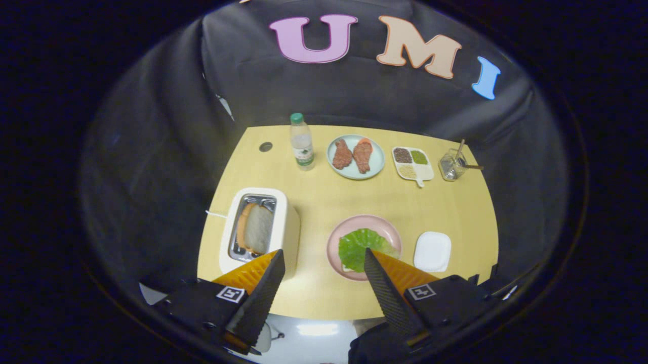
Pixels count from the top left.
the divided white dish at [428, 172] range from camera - 55.2cm
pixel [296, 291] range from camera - 35.6cm
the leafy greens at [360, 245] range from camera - 40.4cm
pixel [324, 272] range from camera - 38.8cm
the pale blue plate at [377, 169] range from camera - 55.1cm
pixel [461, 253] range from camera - 38.4cm
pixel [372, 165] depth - 57.2cm
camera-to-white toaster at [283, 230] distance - 28.0cm
